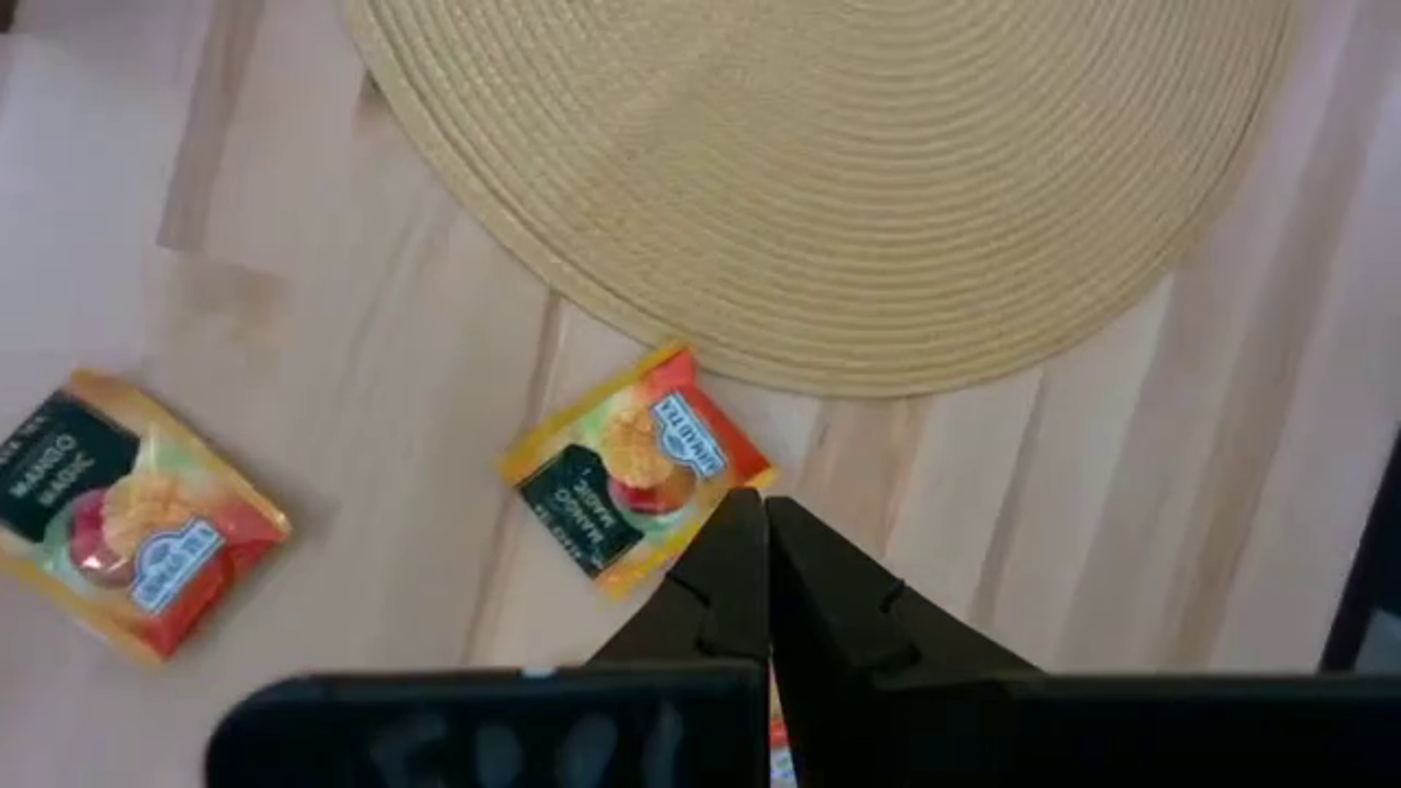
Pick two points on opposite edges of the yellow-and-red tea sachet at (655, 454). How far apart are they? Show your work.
True size ~ 7.9 cm
Endpoints: (553, 534), (715, 407)
Size in the image = sqrt((715 - 553)**2 + (534 - 407)**2) = 206 px
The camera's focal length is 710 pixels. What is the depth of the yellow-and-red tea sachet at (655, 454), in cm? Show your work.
Distance = focal length * true size / size in the image = 710 * 7.9 / 206 = 27.2 cm
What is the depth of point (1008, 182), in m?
0.315
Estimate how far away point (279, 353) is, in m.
0.255
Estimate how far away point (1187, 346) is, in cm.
34.1
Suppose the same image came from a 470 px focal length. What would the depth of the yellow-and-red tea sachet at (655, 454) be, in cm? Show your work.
Distance = focal length * true size / size in the image = 470 * 7.9 / 206 = 18.0 cm
